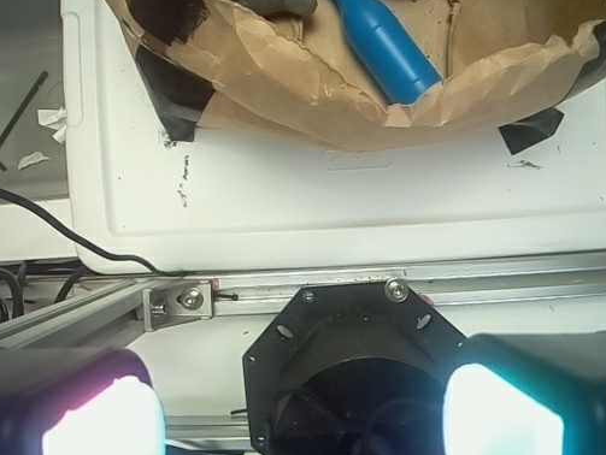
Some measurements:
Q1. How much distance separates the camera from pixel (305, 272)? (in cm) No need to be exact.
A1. About 28 cm

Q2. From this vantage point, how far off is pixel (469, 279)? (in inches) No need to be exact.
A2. About 11 in

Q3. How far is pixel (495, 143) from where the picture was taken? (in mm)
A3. About 282 mm

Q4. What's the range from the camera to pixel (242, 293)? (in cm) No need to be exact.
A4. About 29 cm

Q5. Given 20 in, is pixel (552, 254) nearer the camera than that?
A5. Yes

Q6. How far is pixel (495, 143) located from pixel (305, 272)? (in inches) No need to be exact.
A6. About 6 in

